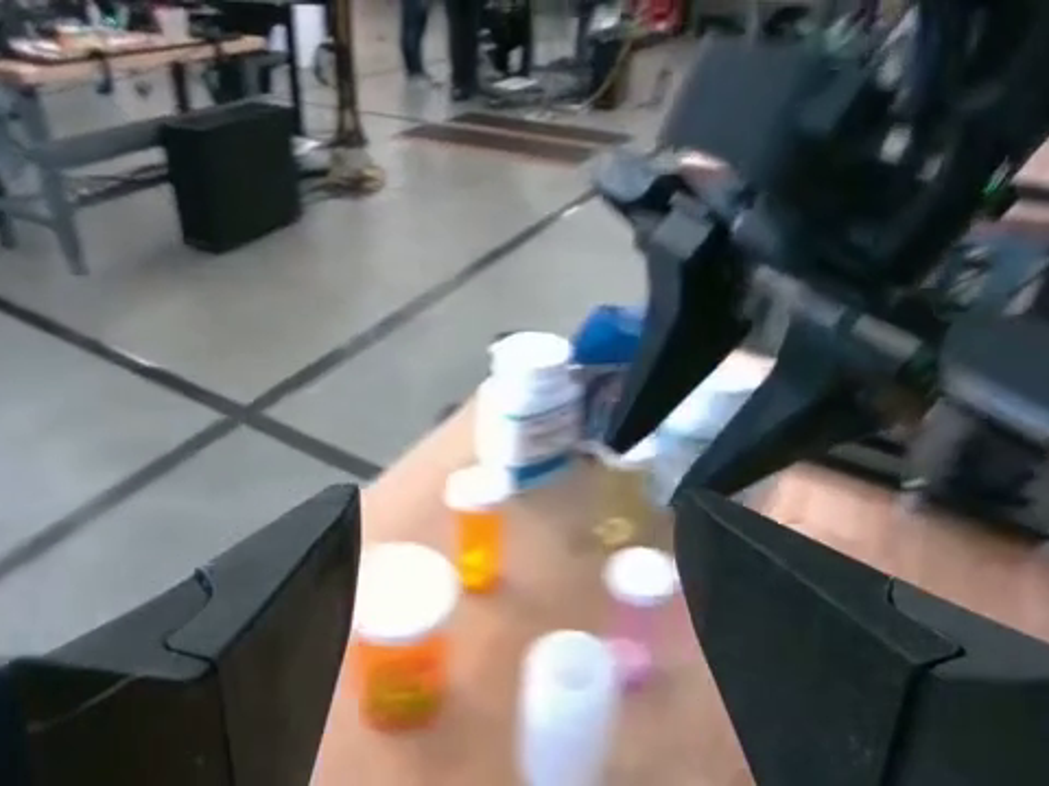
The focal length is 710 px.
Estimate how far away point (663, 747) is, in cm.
27.8
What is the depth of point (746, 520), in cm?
9.1
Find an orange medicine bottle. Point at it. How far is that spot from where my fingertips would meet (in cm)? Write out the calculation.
Where the fingertips would meet: pixel (533, 522), depth ~ 11.0 cm
Orange medicine bottle: pixel (407, 581), depth ~ 26.5 cm
Forward = object depth - fingertip depth = 26.5 - 11.0 = 15.5 cm
Right of the fingertips ~ -3.3 cm
Down from the fingertips ~ 5.0 cm
Total distance = sqrt(forward**2 + right**2 + down**2) = sqrt(15.5**2 + (-3.3)**2 + 5.0**2) = 16.6 cm
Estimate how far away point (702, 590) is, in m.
0.10
